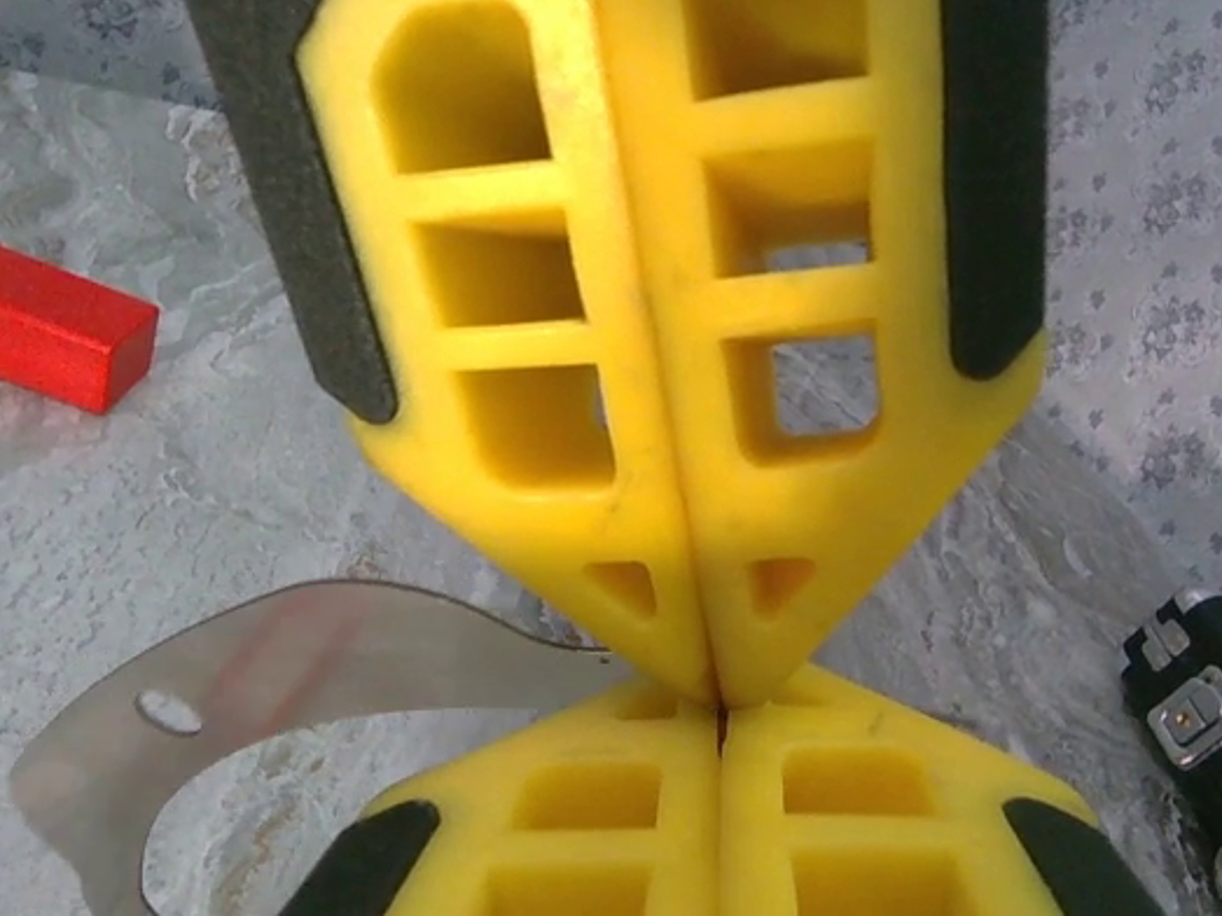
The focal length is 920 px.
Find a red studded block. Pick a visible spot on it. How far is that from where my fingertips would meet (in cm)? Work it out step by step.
Where the fingertips would meet: at (719, 701), depth ≈ 9.3 cm
Red studded block: at (47, 330), depth ≈ 28.4 cm
Ahead = object depth - fingertip depth = 28.4 - 9.3 = 19.1 cm
Right of the fingertips ≈ -20.9 cm
Down from the fingertips ≈ -4.3 cm
Total distance = √(ahead² + right² + down²) = √(19.1² + (-20.9)² + (-4.3)²) = 28.6 cm
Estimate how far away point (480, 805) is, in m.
0.064
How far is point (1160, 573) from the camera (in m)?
0.542
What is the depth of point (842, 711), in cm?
7.7
